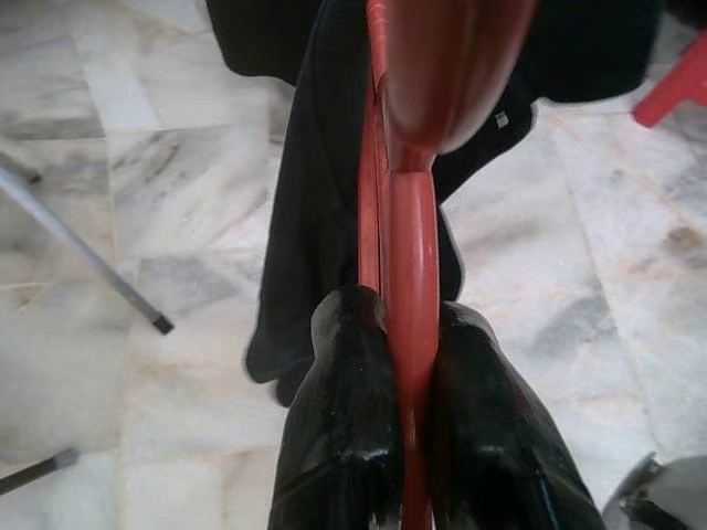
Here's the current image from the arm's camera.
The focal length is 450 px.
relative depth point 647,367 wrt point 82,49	-28.4 cm
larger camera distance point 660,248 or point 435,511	point 660,248
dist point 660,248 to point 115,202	110.4 cm
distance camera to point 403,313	7.2 cm
